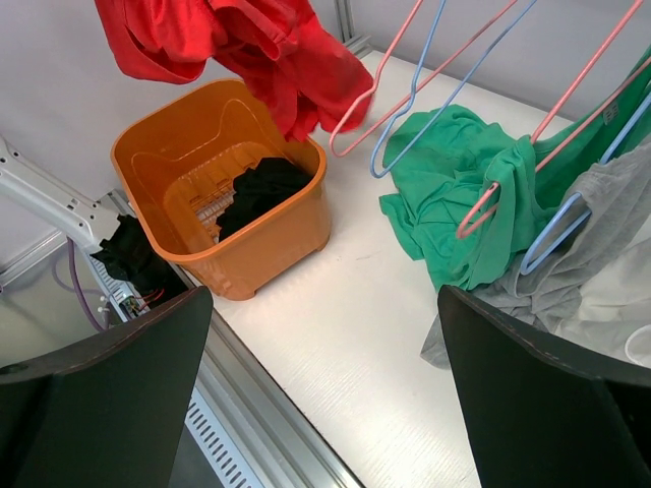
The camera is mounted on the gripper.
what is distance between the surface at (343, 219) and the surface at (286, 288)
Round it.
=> The distance is about 16 centimetres.
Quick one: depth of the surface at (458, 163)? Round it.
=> Its depth is about 70 centimetres.
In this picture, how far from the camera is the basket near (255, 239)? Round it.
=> About 54 centimetres.
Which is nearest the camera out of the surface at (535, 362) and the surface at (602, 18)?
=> The surface at (535, 362) is closer.
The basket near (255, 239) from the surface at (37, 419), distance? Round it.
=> approx 48 centimetres
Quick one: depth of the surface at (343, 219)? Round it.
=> Maybe 71 centimetres.
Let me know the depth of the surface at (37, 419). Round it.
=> I'd estimate 6 centimetres.
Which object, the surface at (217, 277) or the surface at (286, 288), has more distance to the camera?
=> The surface at (286, 288) sits farther back.
